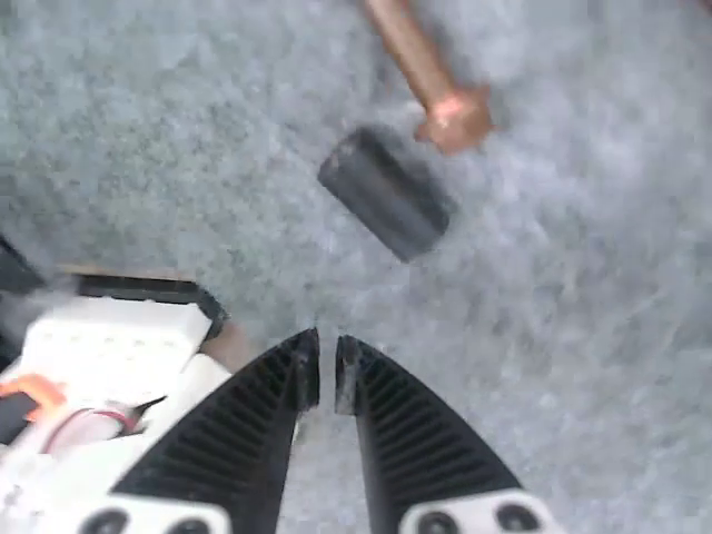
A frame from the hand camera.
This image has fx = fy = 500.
1. Measure how far the spot at pixel (393,429) and the dark sleeve seen at (386,193) are from each other. A rough figure will do. Answer in a sentence.
The spot at pixel (393,429) and the dark sleeve seen at (386,193) are 0.06 meters apart.
2. Say the depth of the spot at pixel (397,63). A rough figure will do. Answer in a sentence.
The spot at pixel (397,63) appears at a camera distance of 0.12 meters.
3. Looking at this photo, what's the depth of the spot at pixel (389,352)? A rough figure will do. Answer in a sentence.
From the lens, the spot at pixel (389,352) is about 0.18 meters away.
4. Tell me how far into the scene the dark sleeve seen at (386,193) sits, measured from the camera. A rough figure will do. Answer in a sentence.
From where the picture was taken, the dark sleeve seen at (386,193) is about 0.14 meters away.
5. camera to the spot at pixel (535,274) distance pls
A rough figure will do. Answer in a sentence.
In camera coordinates, the spot at pixel (535,274) has a depth of 0.15 meters.
